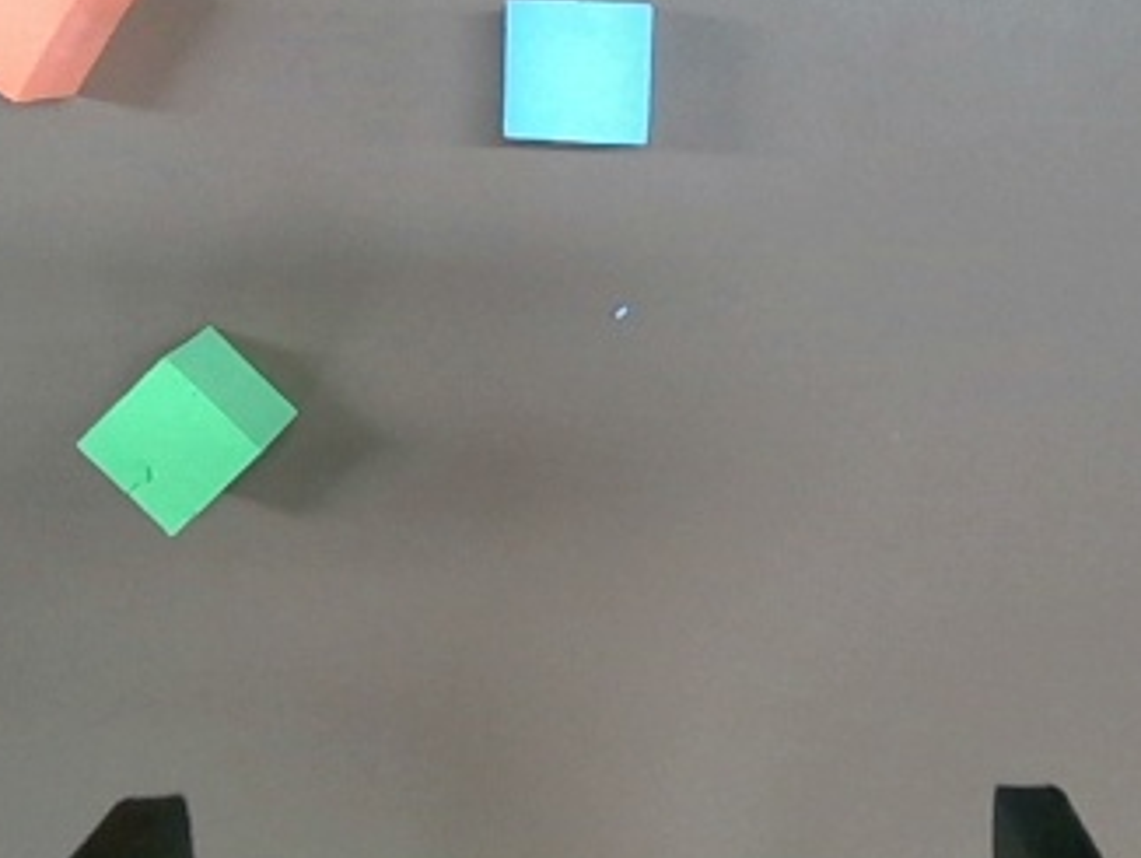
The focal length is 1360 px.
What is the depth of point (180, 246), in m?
0.64
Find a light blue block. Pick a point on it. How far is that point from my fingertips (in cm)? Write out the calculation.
Where the fingertips would meet: at (594, 813), depth ≈ 16.4 cm
Light blue block: at (579, 54), depth ≈ 56.6 cm
Forward = object depth − fingertip depth = 56.6 − 16.4 = 40.2 cm
Right of the fingertips ≈ -3.3 cm
Down from the fingertips ≈ -17.1 cm
Straight-line distance = √(forward² + right² + down²) = √(40.2² + (-3.3)² + (-17.1)²) = 43.8 cm
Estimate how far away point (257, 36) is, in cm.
62.2
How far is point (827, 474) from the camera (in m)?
0.67
